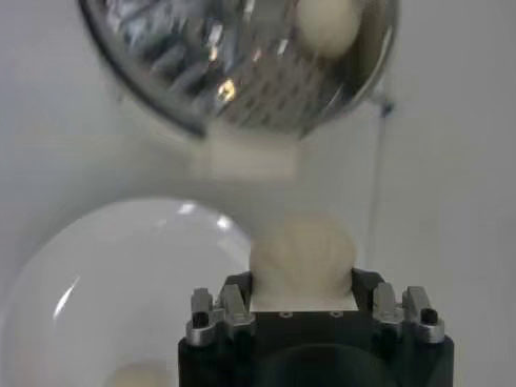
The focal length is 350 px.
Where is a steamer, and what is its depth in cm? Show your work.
Position in the image: (224, 75)
Edges: (111, 68), (382, 68)
Size in pixels = 382 - 111 = 271 px
True size ≈ 24.8 cm
Distance = focal length · true size / size in pixels = 350 · 24.8 / 271 = 32.0 cm
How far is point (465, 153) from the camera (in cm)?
69.0
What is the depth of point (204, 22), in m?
0.34
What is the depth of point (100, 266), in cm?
41.3
